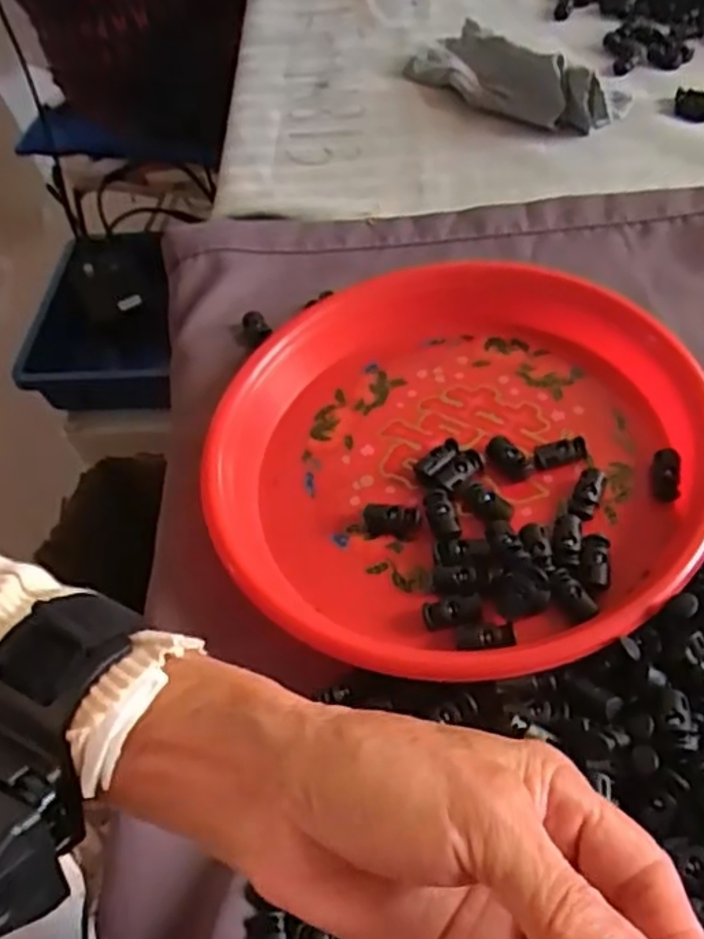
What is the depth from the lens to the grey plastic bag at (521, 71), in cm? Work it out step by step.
Edge pixels: (419, 49), (610, 121)
Actual size across the line of sight ≈ 15.4 cm
Size in the image = √((610 − 419)² + (121 − 49)²) = 204 px
Focal length ≈ 800 px
Distance = focal length × actual size ÷ size in the image = 800 × 15.4 ÷ 204 = 60.4 cm
